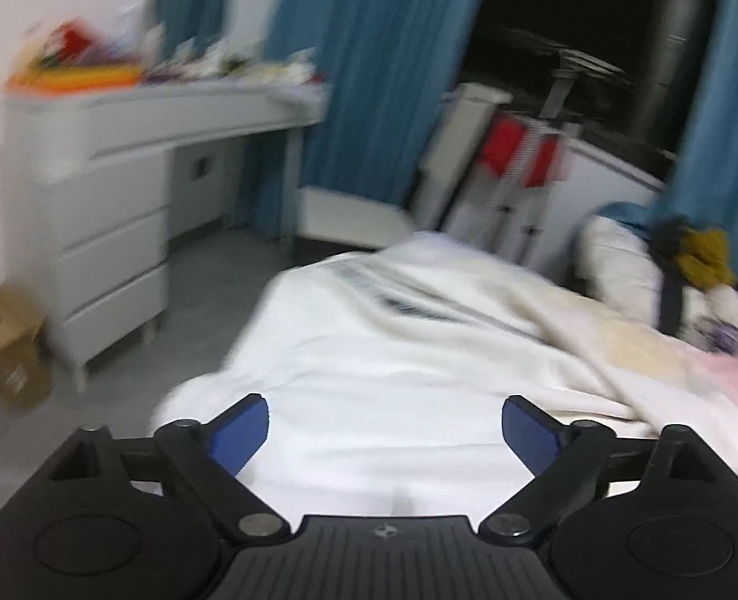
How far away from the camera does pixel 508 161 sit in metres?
1.45

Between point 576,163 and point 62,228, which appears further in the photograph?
point 576,163

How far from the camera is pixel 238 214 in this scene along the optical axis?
2082mm

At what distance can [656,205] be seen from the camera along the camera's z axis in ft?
4.46

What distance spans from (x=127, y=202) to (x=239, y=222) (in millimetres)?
1153

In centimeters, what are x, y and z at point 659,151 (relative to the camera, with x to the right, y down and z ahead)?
(126.5, -64.5, 145.1)

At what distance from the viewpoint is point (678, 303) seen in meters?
1.09

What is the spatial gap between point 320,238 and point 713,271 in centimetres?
133.0

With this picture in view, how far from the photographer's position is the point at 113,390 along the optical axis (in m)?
1.07

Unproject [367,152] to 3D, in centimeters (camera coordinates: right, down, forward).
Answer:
(-1.1, -64.7, 178.7)

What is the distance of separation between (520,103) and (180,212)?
1.53 metres

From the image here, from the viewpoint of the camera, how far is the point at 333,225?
4.447ft

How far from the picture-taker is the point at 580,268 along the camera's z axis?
1.31m

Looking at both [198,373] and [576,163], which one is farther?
[576,163]

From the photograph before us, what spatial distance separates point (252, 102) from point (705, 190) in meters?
1.76

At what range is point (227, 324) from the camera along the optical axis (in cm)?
147.7
